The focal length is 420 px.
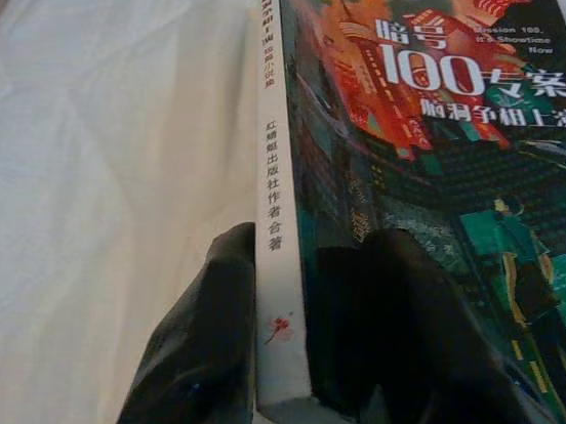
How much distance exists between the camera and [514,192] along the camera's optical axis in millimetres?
148

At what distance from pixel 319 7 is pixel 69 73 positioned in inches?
6.08

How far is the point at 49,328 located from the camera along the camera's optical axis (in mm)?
173

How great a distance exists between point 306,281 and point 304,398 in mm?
20

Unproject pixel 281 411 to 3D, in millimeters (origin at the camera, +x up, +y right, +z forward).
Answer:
(-33, 0, 70)

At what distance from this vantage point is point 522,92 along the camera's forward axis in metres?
0.170

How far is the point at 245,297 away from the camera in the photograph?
0.064 m

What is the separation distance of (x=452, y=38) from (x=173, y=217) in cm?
14.9

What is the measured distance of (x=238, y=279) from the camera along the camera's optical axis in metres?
0.068

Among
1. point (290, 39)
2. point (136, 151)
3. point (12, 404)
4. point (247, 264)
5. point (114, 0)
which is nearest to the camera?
point (247, 264)

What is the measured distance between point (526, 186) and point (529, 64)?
0.064 meters

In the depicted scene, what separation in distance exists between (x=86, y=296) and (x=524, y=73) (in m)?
0.209

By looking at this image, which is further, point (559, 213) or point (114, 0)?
point (114, 0)

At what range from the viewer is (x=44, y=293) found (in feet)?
0.592

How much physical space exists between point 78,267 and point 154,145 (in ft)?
0.222

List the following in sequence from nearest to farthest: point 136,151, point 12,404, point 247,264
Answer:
point 247,264 → point 12,404 → point 136,151

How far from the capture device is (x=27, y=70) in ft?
0.826

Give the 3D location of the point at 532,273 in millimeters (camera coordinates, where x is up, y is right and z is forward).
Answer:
(-19, 78, 131)

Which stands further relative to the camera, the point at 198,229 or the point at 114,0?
the point at 114,0

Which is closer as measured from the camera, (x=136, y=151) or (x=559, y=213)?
(x=559, y=213)

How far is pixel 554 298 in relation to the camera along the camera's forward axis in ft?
0.413

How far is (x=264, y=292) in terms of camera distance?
75 millimetres

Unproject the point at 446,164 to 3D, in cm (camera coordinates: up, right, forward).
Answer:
(1.8, 6.0, 15.4)
